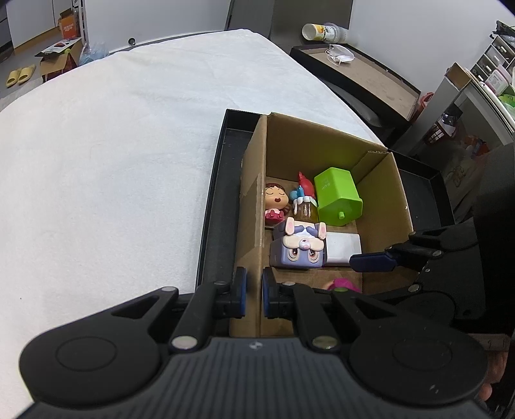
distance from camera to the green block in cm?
24.3
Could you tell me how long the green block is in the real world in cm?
6.6
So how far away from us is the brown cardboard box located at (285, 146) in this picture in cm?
23.9
